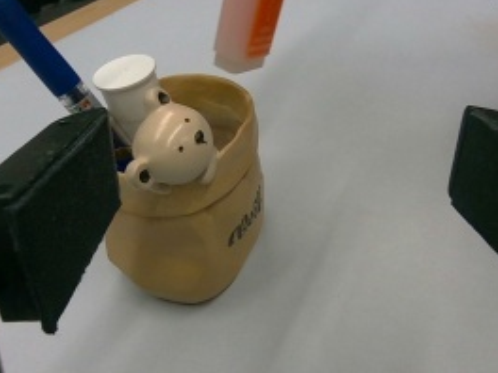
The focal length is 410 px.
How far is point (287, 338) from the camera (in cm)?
17.8
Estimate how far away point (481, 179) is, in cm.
9.0
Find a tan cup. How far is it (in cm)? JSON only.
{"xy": [180, 236], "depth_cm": 16.3}
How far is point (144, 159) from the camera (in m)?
0.130
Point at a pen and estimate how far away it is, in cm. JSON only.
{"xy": [2, 10], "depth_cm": 13.5}
